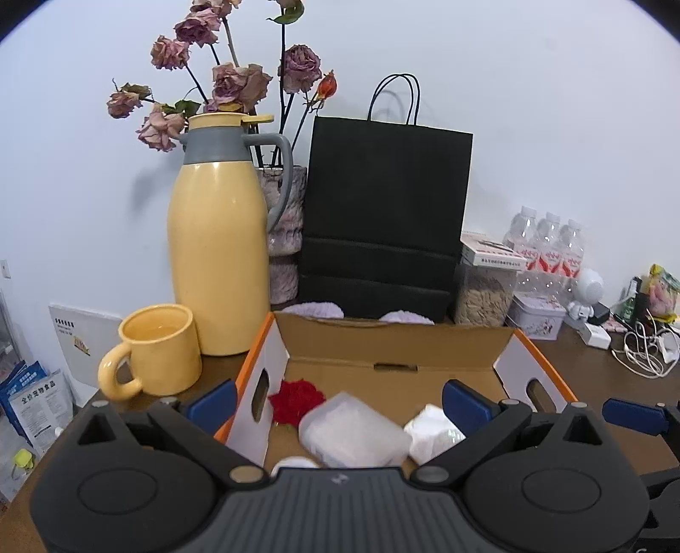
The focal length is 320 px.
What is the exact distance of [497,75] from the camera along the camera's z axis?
42.4 cm

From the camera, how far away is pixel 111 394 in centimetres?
26.2

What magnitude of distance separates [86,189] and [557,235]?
1.131 metres

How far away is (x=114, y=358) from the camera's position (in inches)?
10.39

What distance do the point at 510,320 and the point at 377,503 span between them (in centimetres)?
56.3

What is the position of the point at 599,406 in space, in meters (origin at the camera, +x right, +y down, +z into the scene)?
(0.379, 0.145, 0.328)

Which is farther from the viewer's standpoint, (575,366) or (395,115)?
(395,115)

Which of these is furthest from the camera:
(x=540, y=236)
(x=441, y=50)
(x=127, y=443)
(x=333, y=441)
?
(x=540, y=236)

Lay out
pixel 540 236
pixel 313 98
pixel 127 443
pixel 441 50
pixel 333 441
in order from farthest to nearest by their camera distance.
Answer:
1. pixel 540 236
2. pixel 441 50
3. pixel 313 98
4. pixel 333 441
5. pixel 127 443

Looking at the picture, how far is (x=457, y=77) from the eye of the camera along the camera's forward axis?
1.446 ft

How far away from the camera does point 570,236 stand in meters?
0.515

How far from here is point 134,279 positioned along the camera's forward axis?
0.686 m

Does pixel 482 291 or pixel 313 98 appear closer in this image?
pixel 313 98

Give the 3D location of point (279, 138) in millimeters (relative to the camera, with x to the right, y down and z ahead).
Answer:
(-72, -198, 329)

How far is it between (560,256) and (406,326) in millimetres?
409

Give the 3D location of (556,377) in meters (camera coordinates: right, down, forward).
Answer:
(0.236, 0.076, 0.280)

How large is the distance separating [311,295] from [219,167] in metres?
0.273

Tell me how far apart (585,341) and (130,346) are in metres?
0.750

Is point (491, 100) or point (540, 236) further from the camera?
point (540, 236)

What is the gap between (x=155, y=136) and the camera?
328 millimetres

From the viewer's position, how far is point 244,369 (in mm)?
270

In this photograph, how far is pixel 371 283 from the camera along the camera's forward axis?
516 mm

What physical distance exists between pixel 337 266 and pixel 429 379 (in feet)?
0.774
